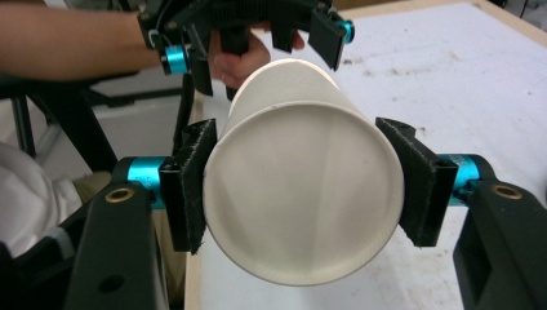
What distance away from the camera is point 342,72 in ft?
1.357

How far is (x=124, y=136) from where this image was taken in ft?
4.091

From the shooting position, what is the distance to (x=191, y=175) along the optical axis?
0.261 feet

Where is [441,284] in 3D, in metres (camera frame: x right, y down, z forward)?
(0.129, 0.100, 0.214)

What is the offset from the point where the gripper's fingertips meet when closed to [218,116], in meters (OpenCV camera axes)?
(-0.082, -0.057, 0.266)

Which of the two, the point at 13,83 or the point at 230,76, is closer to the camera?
the point at 230,76

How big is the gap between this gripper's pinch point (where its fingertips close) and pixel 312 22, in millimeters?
118

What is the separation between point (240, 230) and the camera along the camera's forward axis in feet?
0.281

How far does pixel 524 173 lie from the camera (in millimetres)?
271

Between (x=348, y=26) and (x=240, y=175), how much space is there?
133 mm

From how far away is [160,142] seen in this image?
119.9 cm

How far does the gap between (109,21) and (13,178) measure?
0.638ft

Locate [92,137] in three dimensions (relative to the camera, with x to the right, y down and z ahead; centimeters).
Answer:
(-30.7, -2.9, 47.3)

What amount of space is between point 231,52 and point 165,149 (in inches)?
39.58

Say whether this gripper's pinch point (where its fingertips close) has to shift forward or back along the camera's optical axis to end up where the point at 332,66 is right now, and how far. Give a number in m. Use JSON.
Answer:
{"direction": "forward", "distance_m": 0.065}

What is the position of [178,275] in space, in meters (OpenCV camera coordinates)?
(-0.124, 0.159, 0.366)

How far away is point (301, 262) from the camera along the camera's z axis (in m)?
0.089

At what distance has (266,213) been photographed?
0.273 ft

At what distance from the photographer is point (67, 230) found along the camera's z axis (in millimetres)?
69

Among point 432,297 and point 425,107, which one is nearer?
point 432,297

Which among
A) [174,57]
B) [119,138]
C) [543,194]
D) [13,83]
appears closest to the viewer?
[174,57]

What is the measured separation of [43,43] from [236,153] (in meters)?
0.367

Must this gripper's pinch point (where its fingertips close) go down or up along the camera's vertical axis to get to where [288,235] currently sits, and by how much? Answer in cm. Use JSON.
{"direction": "down", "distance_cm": 1.8}

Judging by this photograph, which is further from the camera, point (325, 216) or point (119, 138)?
point (119, 138)

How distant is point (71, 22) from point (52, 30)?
23 millimetres

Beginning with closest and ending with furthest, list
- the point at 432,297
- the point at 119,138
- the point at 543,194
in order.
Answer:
the point at 432,297 → the point at 543,194 → the point at 119,138

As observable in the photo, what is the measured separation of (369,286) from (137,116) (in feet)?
4.429
